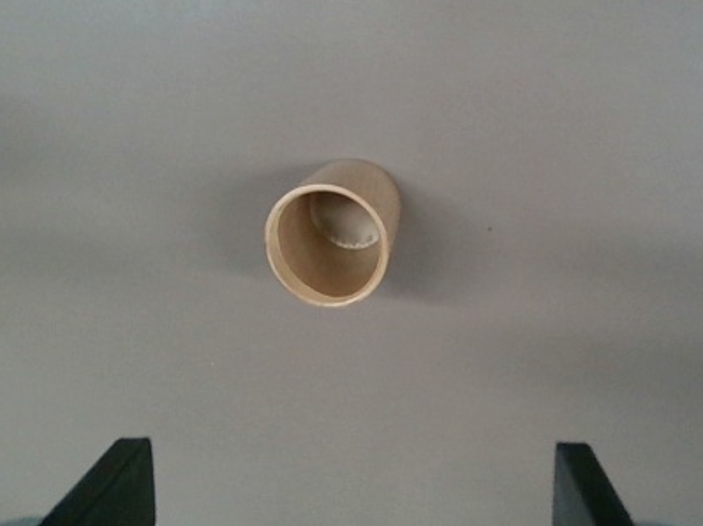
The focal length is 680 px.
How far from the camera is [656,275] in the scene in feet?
1.73

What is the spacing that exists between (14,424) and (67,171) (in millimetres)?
246

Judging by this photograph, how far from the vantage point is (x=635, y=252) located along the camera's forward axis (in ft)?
1.72

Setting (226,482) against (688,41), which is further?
(226,482)

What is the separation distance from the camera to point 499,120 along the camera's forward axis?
20.15 inches

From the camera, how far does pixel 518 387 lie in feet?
1.88

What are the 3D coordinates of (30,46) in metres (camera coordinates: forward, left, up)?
(0.549, 0.254, 0.173)

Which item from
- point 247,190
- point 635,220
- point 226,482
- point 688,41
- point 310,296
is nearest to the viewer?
point 310,296

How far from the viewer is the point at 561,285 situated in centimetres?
54.2

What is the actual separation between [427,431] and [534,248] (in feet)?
0.61

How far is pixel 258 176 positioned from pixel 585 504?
1.508ft

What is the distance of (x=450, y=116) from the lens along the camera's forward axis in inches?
20.33

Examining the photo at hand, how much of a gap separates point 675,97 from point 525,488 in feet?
1.16

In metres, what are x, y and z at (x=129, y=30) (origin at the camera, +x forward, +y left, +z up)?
(0.534, 0.173, 0.182)

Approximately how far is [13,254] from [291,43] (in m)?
0.30

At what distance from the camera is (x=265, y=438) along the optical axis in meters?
0.62

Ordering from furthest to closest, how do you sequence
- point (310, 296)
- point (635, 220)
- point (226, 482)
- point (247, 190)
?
point (226, 482), point (247, 190), point (635, 220), point (310, 296)

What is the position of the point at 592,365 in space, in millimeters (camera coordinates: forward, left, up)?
(558, -200, -85)

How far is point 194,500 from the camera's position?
2.135ft

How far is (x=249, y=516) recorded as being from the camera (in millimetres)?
648

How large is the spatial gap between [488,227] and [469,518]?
26.7cm

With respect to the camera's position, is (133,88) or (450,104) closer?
(450,104)
